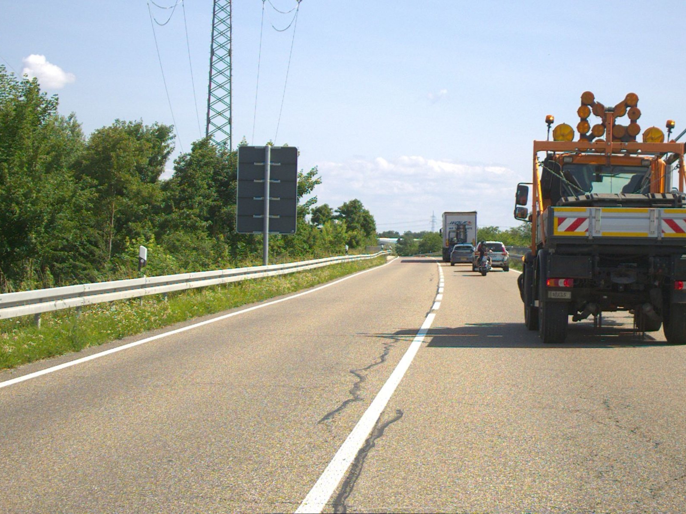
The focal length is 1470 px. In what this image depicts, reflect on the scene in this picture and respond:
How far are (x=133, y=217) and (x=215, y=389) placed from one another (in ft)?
153

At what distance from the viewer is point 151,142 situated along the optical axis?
180 ft

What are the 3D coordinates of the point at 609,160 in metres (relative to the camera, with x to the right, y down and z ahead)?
(4.23, -1.52, 23.28)

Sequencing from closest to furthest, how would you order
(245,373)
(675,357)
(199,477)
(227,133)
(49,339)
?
(199,477) < (245,373) < (49,339) < (675,357) < (227,133)

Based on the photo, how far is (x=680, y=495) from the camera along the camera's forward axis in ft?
28.8

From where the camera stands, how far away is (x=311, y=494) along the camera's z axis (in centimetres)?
885

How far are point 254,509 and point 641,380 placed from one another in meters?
8.40

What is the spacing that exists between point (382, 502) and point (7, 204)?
3139cm

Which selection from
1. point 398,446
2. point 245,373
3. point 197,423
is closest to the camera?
point 398,446

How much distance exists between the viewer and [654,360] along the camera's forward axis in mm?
18329

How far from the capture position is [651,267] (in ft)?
68.8

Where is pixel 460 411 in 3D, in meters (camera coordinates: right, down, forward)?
(1.04, 1.36, 12.98)

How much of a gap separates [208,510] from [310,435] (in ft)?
10.1

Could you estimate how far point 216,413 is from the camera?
12664 millimetres

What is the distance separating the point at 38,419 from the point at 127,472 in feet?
9.40

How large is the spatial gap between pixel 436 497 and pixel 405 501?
0.19m

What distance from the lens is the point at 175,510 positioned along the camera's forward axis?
8.22m

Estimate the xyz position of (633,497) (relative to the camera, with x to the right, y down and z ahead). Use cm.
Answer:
(173, 143, 877)

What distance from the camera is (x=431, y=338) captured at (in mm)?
22414

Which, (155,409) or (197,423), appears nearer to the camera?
(197,423)

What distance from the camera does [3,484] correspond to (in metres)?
8.95

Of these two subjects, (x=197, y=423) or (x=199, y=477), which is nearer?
(x=199, y=477)

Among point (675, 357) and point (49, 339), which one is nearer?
point (49, 339)
